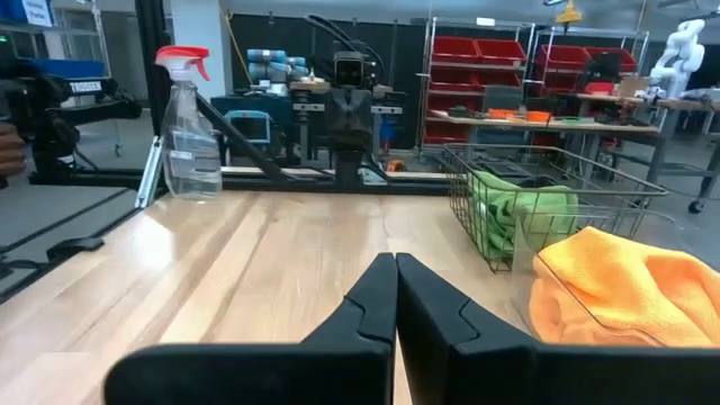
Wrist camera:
Q: Is the distance from the camera to the point at (295, 304) greater than the distance to the point at (350, 335)? Write 1 for yes and 0 for no.
A: 1
Q: Need to know the nearer one: the point at (25, 71) or the point at (695, 137).
A: point at (25, 71)
Q: Give me the depth of the point at (402, 325). Give it in cm. Leave out the unit.
A: 9.0
Q: What's the depth of the point at (174, 277) in this frame? Give it in cm. Leave out the unit.
A: 43.5
Q: Camera-to-point at (183, 299) range? Give it in cm. Leave out the unit.
A: 39.5
